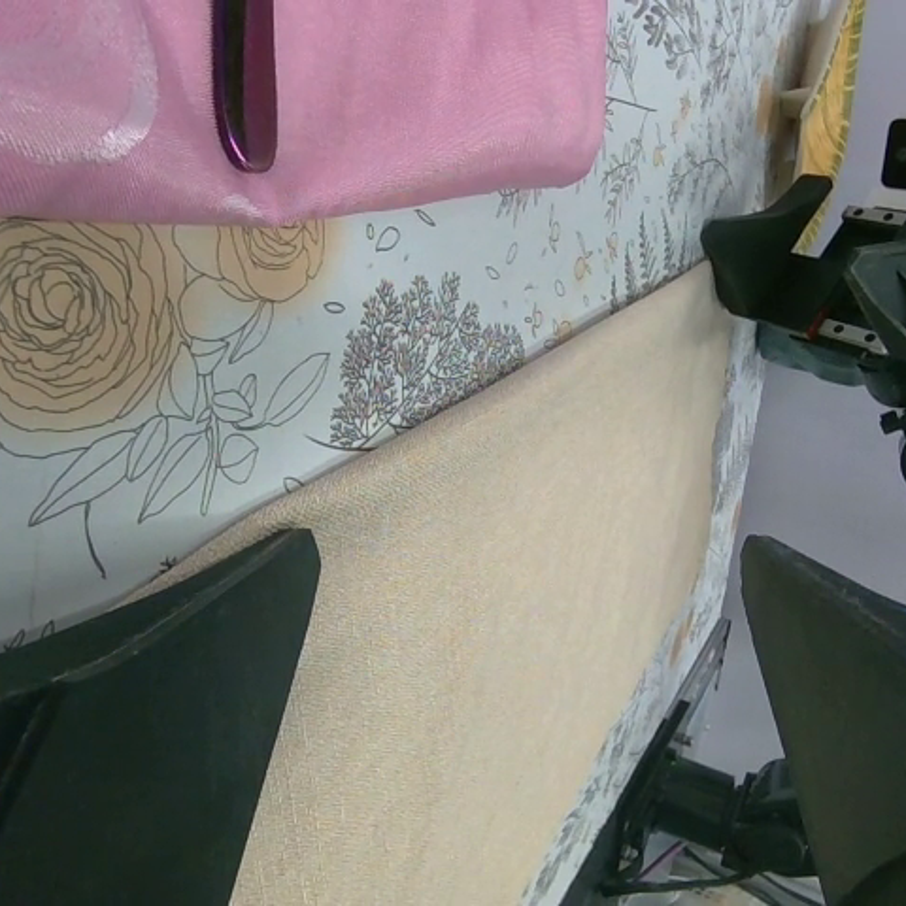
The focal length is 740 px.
Input: what's the forward distance to the cloth at (414,102) from the fingertips along the approach axis
Use centimetres. Digits only.
Output: 6.2
Input: I need to line up with the cloth at (414,102). How far sideways in centimetres?
Output: left: 2.1
